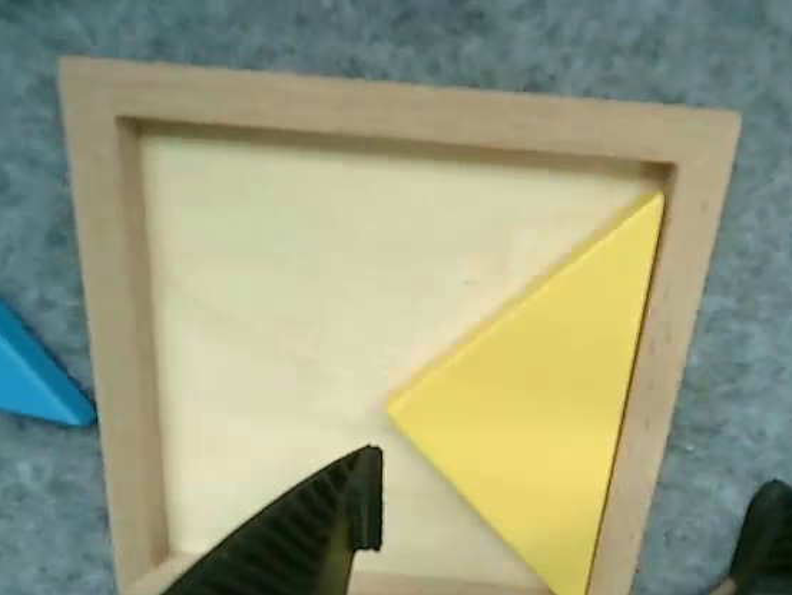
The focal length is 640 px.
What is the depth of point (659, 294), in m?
0.125
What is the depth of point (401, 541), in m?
0.155
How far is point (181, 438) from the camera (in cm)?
14.9
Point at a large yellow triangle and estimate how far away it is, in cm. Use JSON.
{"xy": [547, 415], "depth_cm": 13.4}
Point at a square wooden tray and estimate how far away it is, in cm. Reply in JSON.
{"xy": [383, 102], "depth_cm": 11.5}
